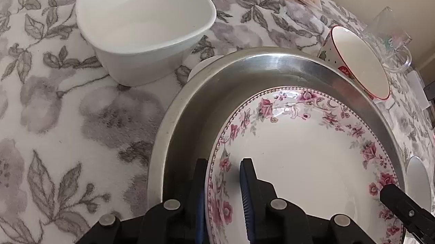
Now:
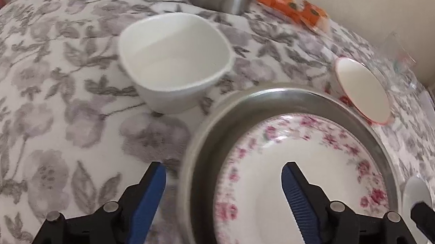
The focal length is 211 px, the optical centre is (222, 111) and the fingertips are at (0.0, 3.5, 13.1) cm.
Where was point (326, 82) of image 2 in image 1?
[321, 52]
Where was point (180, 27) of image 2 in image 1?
out of view
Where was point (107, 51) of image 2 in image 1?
[69, 19]
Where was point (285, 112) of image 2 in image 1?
[281, 83]
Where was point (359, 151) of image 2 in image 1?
[363, 133]
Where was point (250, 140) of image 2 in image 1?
[244, 116]
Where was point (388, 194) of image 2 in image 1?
[398, 178]
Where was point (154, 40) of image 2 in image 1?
[121, 1]
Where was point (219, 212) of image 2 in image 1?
[212, 213]
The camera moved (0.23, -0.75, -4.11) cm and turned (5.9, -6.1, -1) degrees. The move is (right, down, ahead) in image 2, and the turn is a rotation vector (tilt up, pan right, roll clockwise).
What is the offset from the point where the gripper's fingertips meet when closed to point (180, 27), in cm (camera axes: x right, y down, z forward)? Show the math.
Same point in image 1: out of view, so can't triangulate
Depth ~ 23.5 cm
Right of the camera ~ -5.0 cm
Down from the camera ~ -10.2 cm
Offset = (right, down, depth) - fingertips = (-5.0, -10.2, 23.5) - (0.0, 3.5, 13.1) = (-5.0, -13.7, 10.4) cm
Would the fingertips close on that exact spot? no
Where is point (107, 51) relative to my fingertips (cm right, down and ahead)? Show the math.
Same point in image 1: (69, 19)
Lens distortion: too large to triangulate
Depth ~ 24.9 cm
Right of the camera ~ -15.7 cm
Down from the camera ~ -8.3 cm
Offset = (right, down, depth) - fingertips = (-15.7, -8.3, 24.9) - (0.0, 3.5, 13.1) = (-15.7, -11.8, 11.8) cm
Would the fingertips close on that exact spot? no
